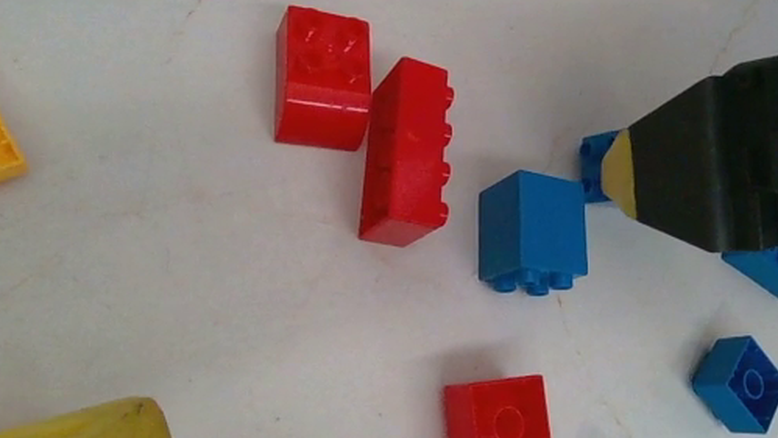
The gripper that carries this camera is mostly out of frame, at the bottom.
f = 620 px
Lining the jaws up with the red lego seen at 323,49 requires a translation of 2 inches to the left and 1 inch up.
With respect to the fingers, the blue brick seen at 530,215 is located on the right.
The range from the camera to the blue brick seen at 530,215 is 9 inches.
